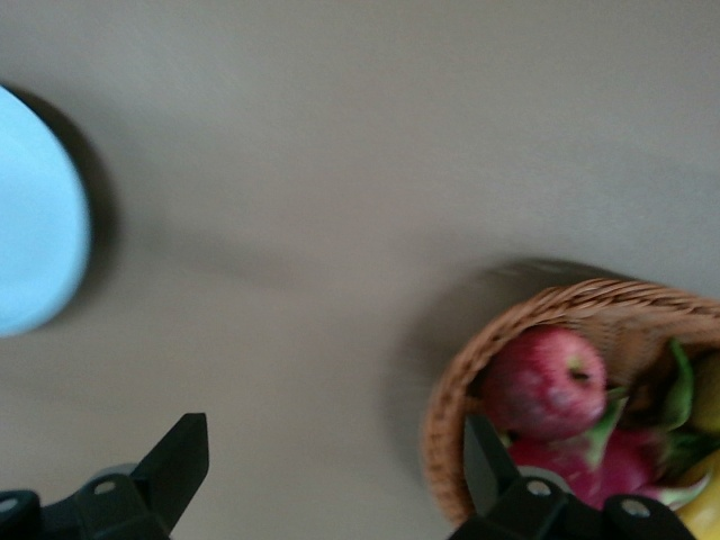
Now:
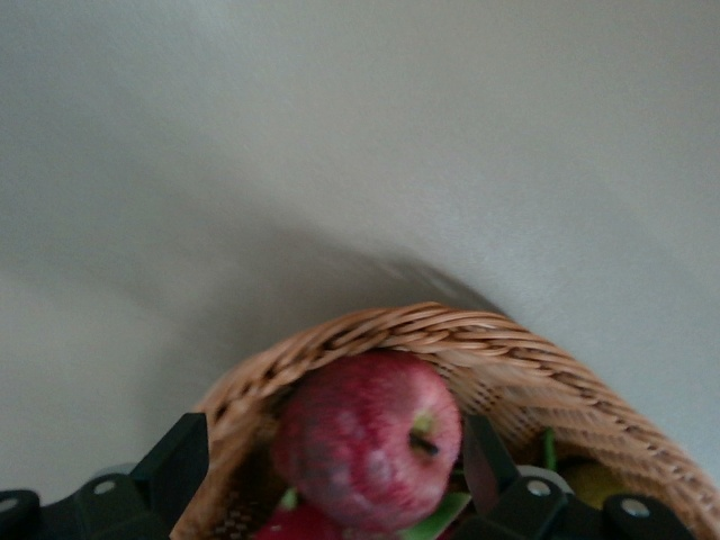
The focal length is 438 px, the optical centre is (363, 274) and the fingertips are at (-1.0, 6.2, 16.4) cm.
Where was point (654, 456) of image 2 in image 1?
out of view
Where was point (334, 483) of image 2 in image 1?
[534, 413]
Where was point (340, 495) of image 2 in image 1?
[540, 420]
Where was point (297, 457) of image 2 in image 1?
[505, 407]
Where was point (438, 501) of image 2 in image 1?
[603, 406]
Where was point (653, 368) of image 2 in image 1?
out of view
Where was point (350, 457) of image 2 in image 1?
[538, 395]
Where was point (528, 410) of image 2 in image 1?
[648, 330]
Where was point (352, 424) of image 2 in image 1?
[531, 377]
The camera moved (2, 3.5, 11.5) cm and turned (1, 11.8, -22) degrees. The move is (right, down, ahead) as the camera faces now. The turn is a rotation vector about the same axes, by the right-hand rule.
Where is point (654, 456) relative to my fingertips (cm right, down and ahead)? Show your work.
Same point in image 1: out of view, so can't triangulate
Estimated depth ≈ 21.9 cm
Right of the camera ≈ 14.7 cm
Down from the camera ≈ 9.2 cm
From the fingertips = (right, down, depth) − fingertips = (14.7, 9.2, 21.9) − (-1.0, 6.2, 16.4) = (15.7, 3.0, 5.5) cm
Between the fingers? no
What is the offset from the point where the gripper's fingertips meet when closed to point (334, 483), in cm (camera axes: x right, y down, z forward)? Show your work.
Same point in image 1: (534, 413)
Lens distortion: too large to triangulate
Estimated depth ≈ 16.6 cm
Right of the camera = (x − centre x) × depth / focal length = (334 − 363) × 16.6 / 438 = -1.1 cm
Down from the camera = (y − centre y) × depth / focal length = (483 − 274) × 16.6 / 438 = 7.9 cm
From the fingertips = (right, down, depth) − fingertips = (-1.1, 7.9, 16.6) − (-1.0, 6.2, 16.4) = (-0.1, 1.7, 0.2) cm
Between the fingers? maybe
